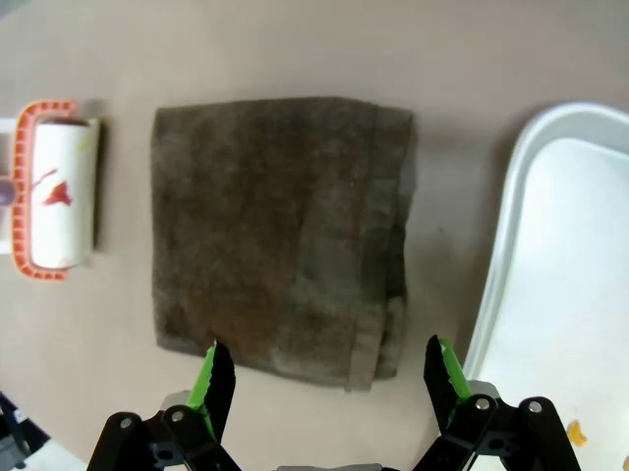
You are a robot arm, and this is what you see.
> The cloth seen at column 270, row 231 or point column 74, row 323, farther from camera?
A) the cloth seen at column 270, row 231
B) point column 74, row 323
B) point column 74, row 323
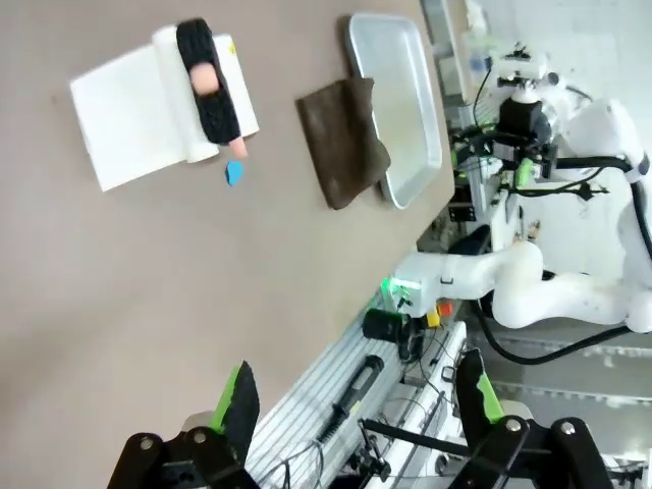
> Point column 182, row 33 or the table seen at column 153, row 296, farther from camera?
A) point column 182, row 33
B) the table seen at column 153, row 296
B) the table seen at column 153, row 296
